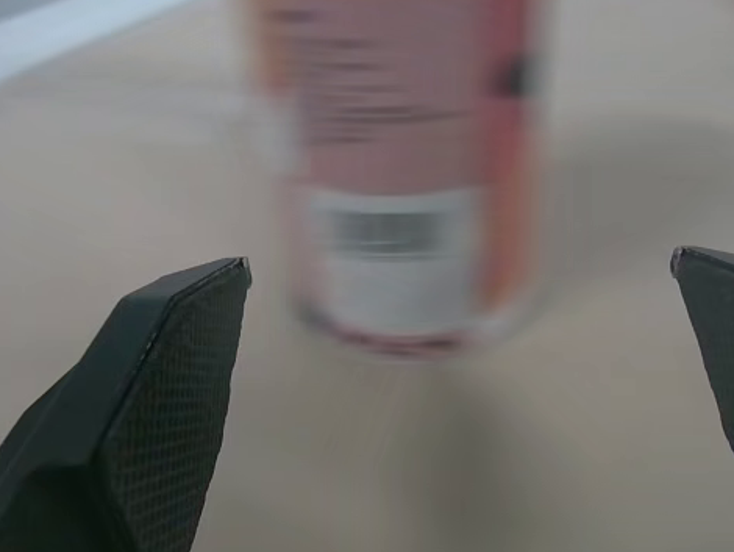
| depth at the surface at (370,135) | 120 mm |
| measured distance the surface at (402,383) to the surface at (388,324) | 16 mm |
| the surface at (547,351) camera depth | 158 mm |
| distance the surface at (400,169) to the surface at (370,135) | 9 mm |
